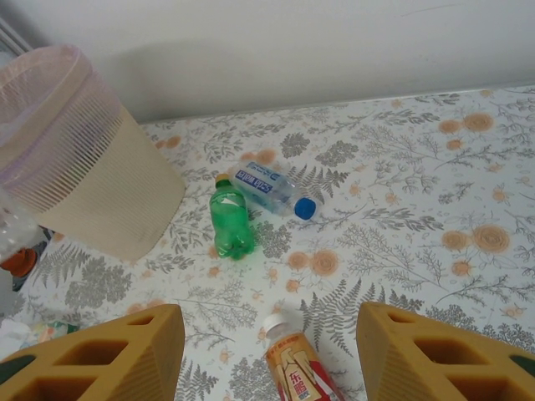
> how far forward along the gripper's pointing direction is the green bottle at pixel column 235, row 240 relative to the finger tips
0.351 metres
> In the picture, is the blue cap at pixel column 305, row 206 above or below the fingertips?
above
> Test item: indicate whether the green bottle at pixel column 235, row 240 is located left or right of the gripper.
left
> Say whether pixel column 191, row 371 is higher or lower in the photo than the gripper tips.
lower
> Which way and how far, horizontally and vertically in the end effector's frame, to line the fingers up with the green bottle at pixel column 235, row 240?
left 0.050 metres; down 0.203 metres
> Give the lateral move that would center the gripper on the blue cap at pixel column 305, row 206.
right 0.056 metres
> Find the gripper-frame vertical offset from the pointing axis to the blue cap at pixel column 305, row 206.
down 0.158 metres
